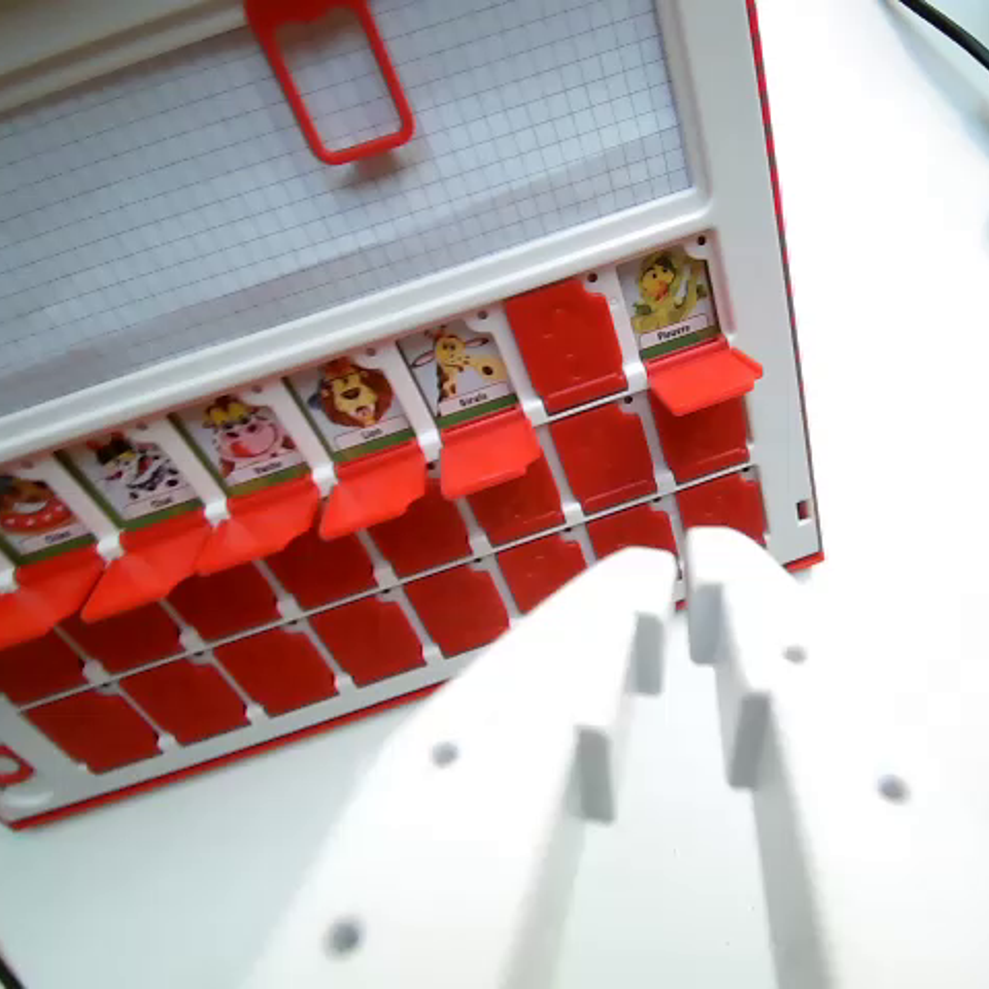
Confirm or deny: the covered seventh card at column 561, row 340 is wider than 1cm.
Yes.
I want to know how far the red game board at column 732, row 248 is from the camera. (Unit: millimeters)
Roughly 188mm.
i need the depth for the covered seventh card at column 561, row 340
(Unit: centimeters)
Roughly 19.3cm.
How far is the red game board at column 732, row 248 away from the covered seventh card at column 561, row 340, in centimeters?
Roughly 5.1cm.
